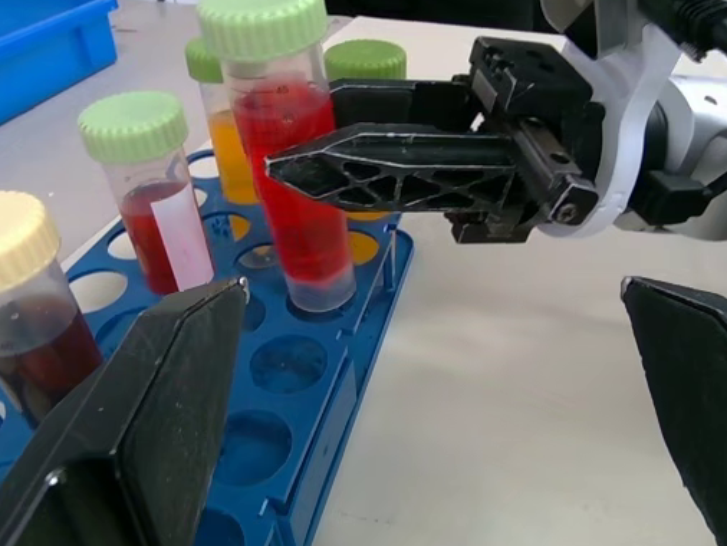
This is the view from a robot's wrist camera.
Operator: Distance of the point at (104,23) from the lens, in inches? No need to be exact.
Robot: 21 in
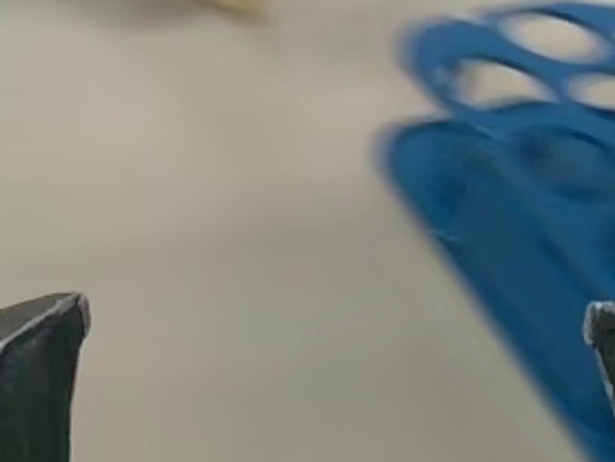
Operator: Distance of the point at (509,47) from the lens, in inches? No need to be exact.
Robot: 10 in
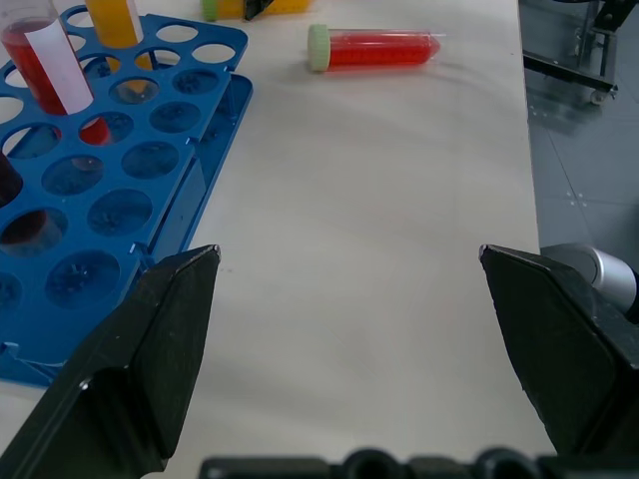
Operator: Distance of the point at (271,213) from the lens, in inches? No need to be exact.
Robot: 9 in
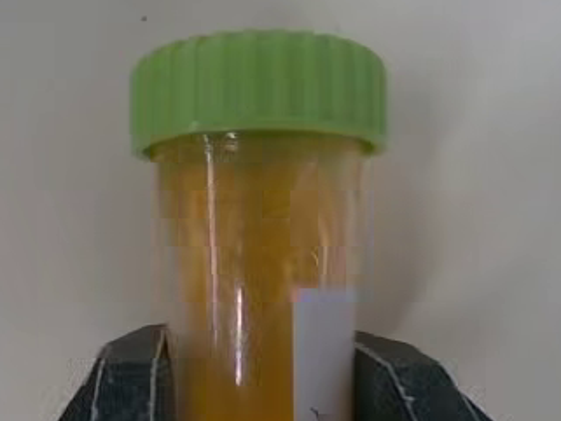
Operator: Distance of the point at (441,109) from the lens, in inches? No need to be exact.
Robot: 4 in
